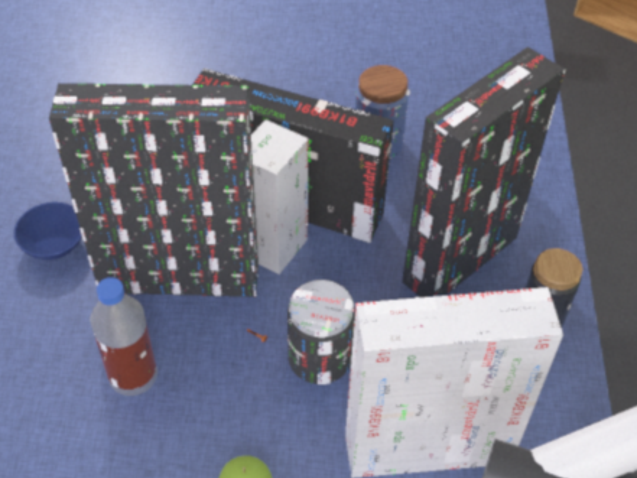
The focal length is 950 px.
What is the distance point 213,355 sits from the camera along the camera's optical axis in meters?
1.25

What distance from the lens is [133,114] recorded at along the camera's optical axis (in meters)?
1.05

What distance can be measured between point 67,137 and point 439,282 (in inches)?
20.26

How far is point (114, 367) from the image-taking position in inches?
45.43

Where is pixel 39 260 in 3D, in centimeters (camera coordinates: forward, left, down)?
(134.1, 39.8, 3.1)

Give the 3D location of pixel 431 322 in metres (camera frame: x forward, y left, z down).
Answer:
(0.941, -0.111, 0.082)

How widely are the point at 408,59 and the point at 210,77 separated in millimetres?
441

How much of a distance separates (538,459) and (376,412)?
287 mm

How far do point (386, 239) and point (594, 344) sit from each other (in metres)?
0.32

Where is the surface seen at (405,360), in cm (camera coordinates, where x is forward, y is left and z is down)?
(94.1, -8.5, 12.0)

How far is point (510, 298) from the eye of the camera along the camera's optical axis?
96.1 cm

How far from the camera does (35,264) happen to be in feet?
4.38

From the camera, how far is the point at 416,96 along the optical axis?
1565 mm

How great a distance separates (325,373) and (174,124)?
1.207 feet

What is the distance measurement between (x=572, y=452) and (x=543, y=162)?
0.79 metres

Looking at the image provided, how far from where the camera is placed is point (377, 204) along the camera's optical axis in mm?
1332

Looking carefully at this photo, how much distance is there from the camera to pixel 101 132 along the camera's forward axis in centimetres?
106.5

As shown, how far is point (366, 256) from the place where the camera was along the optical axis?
1.35 metres
